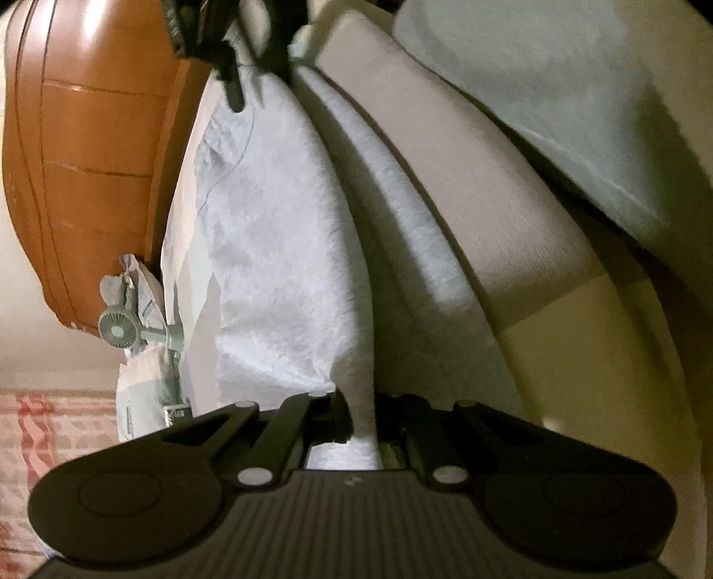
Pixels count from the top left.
What's the depth of the spot at x=379, y=109 in this frame? Round it. Say it as you would aloud.
fifteen centimetres
Between the spot at x=565, y=345 and the spot at x=180, y=311, which is at greater depth?
the spot at x=180, y=311
Let me know the depth of the spot at x=339, y=26. Round it. Say it as you would aloud.
eighteen centimetres
Estimate the distance that separates the spot at x=339, y=26 and the spot at x=565, y=345. Round it. Say it as you would aloud.
twenty-four centimetres
The spot at x=370, y=116 is how far from the camera? Round it. Say it as you would aloud.
sixteen centimetres
Depth check: which is nearer the camera, the spot at x=421, y=458 or the spot at x=150, y=143?
the spot at x=421, y=458
From the spot at x=421, y=458, how far is the spot at x=150, y=143? Round it. Say it as you would aloud.
eighty-nine centimetres
